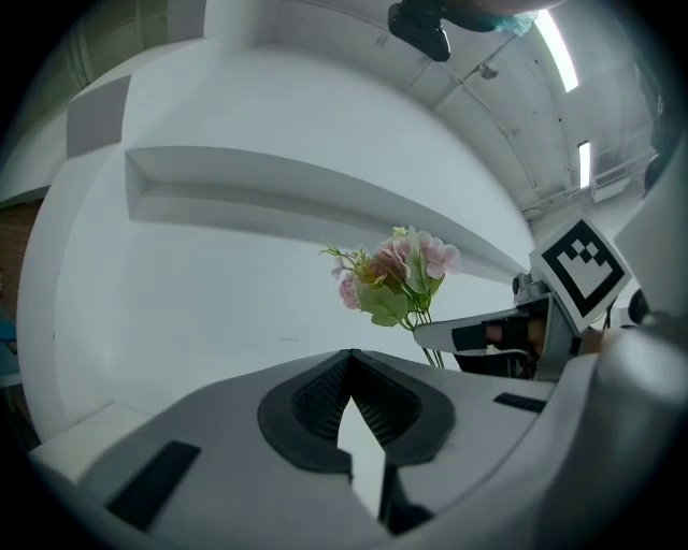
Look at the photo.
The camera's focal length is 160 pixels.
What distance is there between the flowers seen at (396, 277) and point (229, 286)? 19.1 centimetres.
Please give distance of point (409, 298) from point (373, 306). 3.8 centimetres.
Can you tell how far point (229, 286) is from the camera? 17.2 centimetres.
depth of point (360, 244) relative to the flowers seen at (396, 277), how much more 9.6 centimetres.
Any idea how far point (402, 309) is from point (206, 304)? 22.1 centimetres.
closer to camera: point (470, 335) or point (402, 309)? Point (470, 335).
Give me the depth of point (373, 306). 15.6 centimetres.
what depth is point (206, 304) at 15.7 centimetres.
